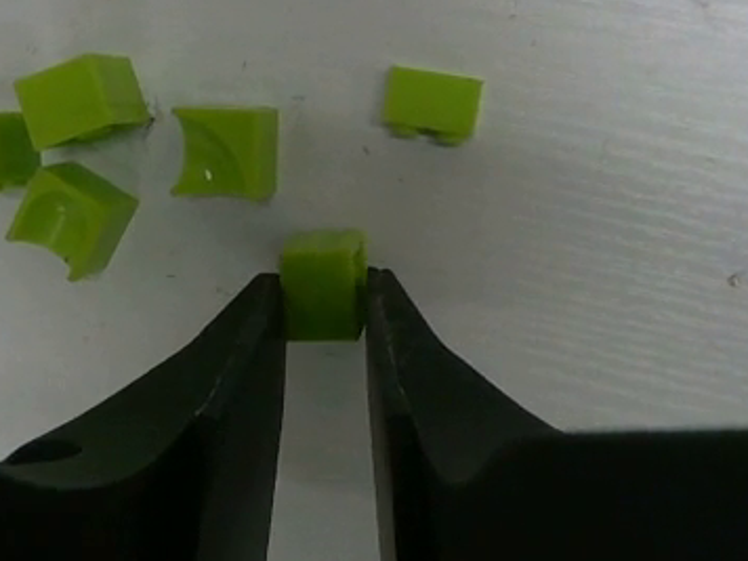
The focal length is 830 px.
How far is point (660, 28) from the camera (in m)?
0.139
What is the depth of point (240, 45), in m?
0.153
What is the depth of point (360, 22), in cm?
14.8
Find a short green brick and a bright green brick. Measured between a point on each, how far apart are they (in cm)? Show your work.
Short green brick: at (87, 97), depth: about 14.4 cm
Bright green brick: at (72, 213), depth: about 15.2 cm
Difference across the image: about 2.1 cm
Depth difference = 15.2 - 14.4 = 0.8 cm
Straight-line distance = sqrt(difference across the image^2 + depth difference^2) = sqrt(2.1^2 + 0.8^2) = 2.2 cm
